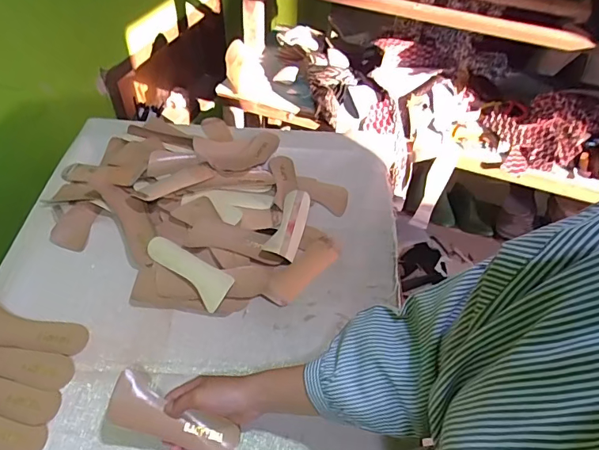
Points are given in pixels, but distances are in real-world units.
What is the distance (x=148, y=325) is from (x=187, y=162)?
30.6 centimetres

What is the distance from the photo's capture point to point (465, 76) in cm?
120.5

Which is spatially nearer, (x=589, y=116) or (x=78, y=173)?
(x=78, y=173)

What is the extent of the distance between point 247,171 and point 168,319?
0.29 meters

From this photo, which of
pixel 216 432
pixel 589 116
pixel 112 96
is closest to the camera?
pixel 216 432

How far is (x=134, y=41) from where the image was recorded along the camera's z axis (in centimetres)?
130.3

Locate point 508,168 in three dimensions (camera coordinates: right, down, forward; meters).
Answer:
(0.484, -0.131, 1.054)

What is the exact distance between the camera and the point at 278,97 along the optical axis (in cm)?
115.8

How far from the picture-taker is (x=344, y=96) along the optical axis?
110.1cm

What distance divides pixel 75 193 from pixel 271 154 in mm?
350

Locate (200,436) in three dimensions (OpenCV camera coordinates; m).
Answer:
(-0.112, 0.239, 0.507)

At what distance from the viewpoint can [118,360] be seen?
0.59m

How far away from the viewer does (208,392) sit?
0.49 m

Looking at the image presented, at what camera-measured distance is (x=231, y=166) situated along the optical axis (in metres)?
0.80

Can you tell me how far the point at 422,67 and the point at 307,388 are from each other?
3.109 ft

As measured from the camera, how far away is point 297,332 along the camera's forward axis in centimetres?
62.7

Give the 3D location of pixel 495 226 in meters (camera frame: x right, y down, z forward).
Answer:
(0.559, 0.003, 1.296)

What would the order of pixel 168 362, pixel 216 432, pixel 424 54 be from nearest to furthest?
pixel 216 432, pixel 168 362, pixel 424 54

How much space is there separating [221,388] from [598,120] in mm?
1016

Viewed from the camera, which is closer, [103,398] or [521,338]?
[521,338]

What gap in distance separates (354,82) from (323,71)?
0.326ft

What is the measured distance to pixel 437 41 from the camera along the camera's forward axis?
3.771 feet

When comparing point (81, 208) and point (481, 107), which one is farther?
point (481, 107)
